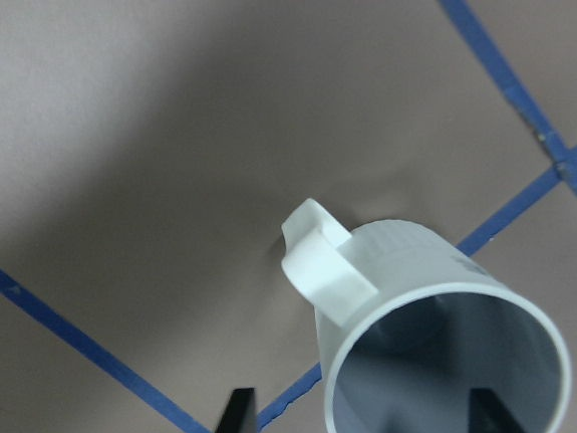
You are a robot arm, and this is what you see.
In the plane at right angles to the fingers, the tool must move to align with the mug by 38 mm to the right and 3 mm up.
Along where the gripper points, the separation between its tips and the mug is 90 mm.
